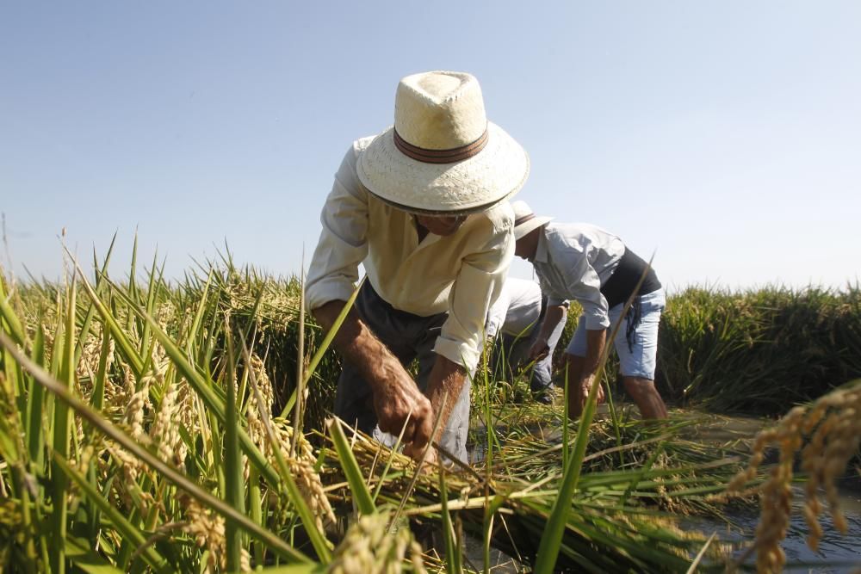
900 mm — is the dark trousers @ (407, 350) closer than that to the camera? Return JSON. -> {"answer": false}
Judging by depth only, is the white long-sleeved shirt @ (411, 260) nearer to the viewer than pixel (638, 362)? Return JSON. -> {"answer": true}
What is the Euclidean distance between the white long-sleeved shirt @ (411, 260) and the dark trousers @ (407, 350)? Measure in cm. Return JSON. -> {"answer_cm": 38.4}
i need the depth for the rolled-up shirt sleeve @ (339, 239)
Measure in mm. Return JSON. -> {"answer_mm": 1548}
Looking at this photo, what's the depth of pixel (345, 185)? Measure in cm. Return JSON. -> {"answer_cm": 159.2}
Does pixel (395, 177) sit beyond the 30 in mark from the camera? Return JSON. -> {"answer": true}
